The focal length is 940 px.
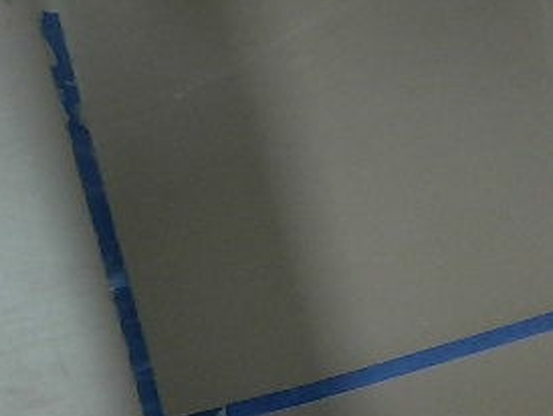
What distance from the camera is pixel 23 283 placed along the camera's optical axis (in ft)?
1.467

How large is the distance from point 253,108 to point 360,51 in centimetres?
5.9

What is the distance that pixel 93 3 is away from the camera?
1.373 ft

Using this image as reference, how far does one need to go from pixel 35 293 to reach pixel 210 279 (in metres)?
0.086

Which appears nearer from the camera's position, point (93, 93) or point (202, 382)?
point (93, 93)

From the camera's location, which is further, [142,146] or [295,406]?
[295,406]

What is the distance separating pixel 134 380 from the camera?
1.556 ft

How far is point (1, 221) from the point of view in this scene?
1.431 feet

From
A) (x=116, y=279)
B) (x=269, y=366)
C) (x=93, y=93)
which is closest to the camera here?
(x=93, y=93)

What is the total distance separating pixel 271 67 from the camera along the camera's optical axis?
0.447 metres

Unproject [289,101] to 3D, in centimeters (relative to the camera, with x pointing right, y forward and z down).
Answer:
(0.6, 45.4, -5.1)

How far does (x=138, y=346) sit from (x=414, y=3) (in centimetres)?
21.6

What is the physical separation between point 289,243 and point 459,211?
0.291 ft

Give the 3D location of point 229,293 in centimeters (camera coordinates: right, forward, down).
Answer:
(-2.4, 47.4, 4.2)

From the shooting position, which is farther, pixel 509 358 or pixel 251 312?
pixel 509 358

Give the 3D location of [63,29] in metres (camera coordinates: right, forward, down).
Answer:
(-0.098, 0.419, -0.082)

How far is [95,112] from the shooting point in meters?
0.433

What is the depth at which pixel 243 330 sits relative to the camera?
0.481 meters

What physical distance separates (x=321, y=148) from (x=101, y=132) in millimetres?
108

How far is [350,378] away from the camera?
502mm

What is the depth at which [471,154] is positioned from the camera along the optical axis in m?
0.484

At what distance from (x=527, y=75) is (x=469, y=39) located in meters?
0.037

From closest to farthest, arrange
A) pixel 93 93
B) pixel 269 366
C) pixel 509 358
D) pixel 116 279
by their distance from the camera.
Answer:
pixel 93 93 → pixel 116 279 → pixel 269 366 → pixel 509 358
